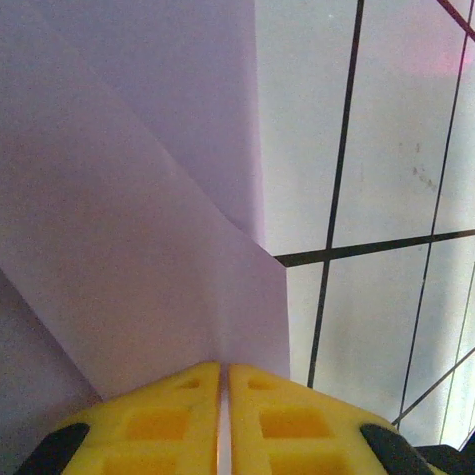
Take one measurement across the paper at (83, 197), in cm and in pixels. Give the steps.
Physical size ≈ 3.6 cm
Edges: (5, 272), (149, 134)
Size in the image = √((149 - 5)² + (272 - 134)²) = 199 px
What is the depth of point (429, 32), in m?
0.155
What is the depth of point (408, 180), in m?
0.166
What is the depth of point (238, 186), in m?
0.096
